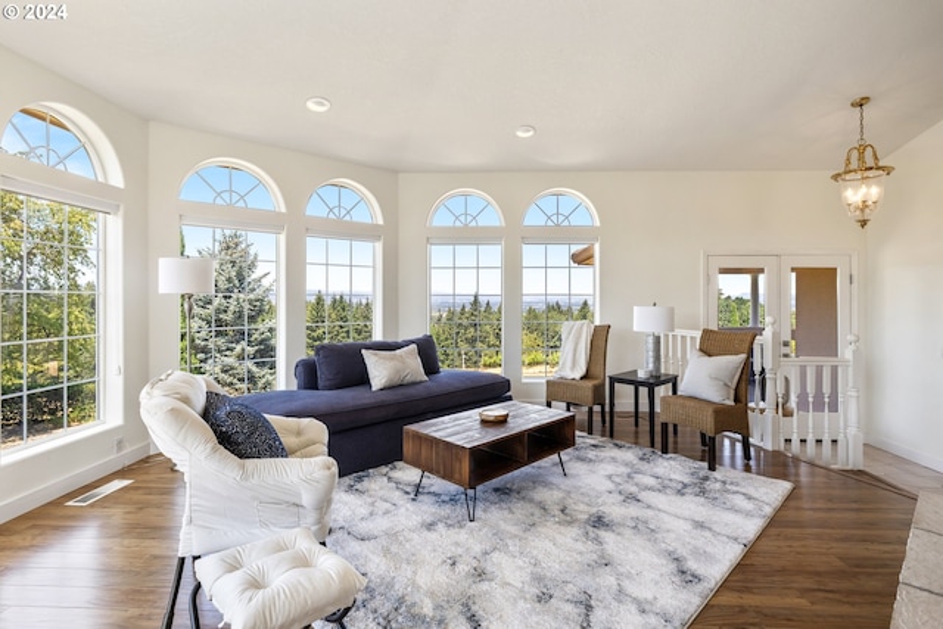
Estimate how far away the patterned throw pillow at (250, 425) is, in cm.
183.6
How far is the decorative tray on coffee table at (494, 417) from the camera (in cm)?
290.0
